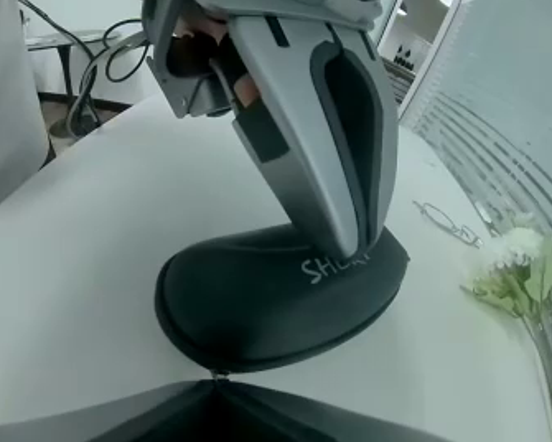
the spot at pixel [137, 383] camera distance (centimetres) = 9.1
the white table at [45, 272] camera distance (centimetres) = 10.6
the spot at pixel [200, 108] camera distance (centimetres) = 13.4
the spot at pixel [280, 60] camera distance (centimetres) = 8.1
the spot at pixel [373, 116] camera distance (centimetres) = 11.6
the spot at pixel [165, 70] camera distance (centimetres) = 9.9
